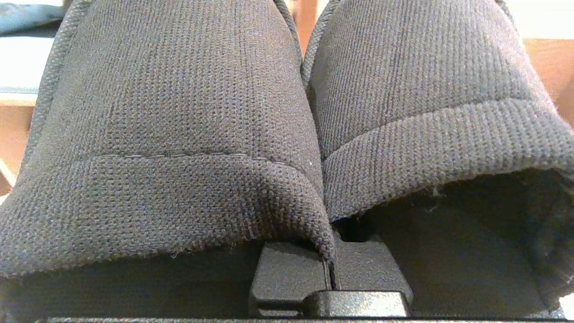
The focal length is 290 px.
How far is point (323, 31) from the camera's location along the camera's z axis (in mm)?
149
